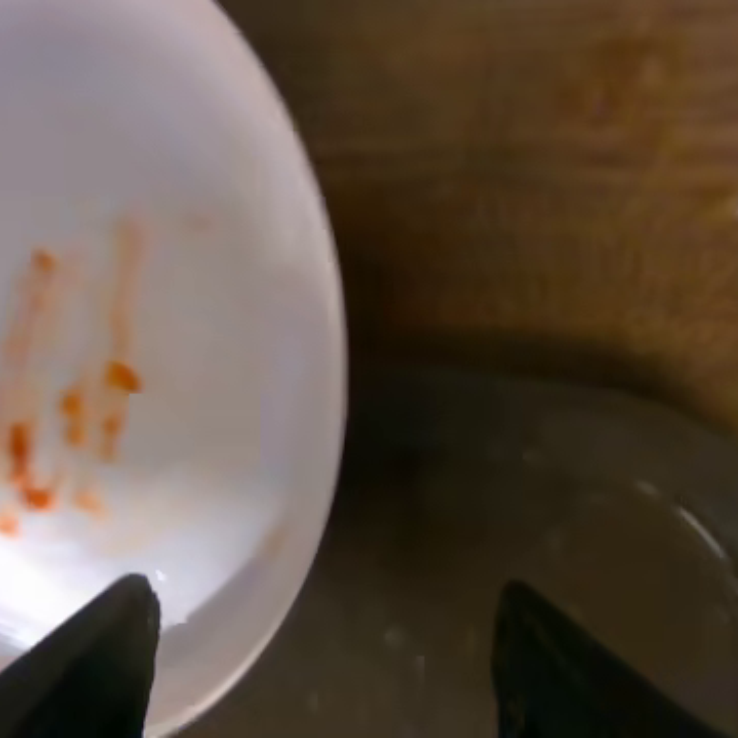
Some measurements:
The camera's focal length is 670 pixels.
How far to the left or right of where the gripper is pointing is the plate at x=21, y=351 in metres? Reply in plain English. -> From here, 0.072 m to the left.
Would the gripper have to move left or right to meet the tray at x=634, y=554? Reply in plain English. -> Hmm, right.
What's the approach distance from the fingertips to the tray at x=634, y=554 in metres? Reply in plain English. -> Approximately 0.030 m.
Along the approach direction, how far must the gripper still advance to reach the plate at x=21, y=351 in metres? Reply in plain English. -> Around 0.074 m to go.
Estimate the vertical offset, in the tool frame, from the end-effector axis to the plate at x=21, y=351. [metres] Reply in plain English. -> Nudge it 0.008 m up.
